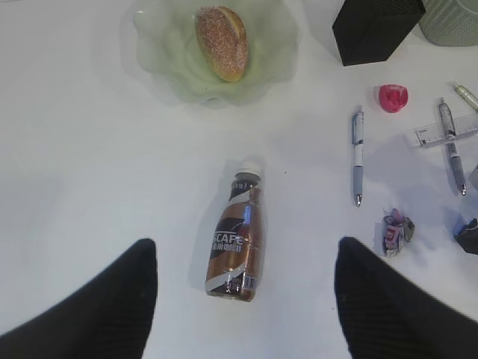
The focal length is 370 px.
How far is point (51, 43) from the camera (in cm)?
52.2
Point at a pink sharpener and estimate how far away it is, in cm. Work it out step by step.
Location: (392, 95)
Edge pixels: (393, 84), (393, 112)
Size in pixels = 112 - 84 = 28 px
Actual size ≈ 4.0 cm
Depth = focal length * actual size / size in pixels = 370 * 4.0 / 28 = 52.9 cm
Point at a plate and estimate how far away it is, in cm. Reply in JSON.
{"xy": [169, 55], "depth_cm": 52.6}
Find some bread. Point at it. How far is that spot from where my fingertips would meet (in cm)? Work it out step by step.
Where the fingertips would meet: at (246, 264), depth ≈ 12.0 cm
Bread: at (219, 28), depth ≈ 48.1 cm
Ahead = object depth - fingertip depth = 48.1 - 12.0 = 36.1 cm
Right of the fingertips ≈ -2.8 cm
Down from the fingertips ≈ -21.3 cm
Distance = sqrt(ahead^2 + right^2 + down^2) = sqrt(36.1^2 + (-2.8)^2 + (-21.3)^2) = 42.0 cm
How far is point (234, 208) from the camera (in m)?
0.434
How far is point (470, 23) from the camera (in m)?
0.516
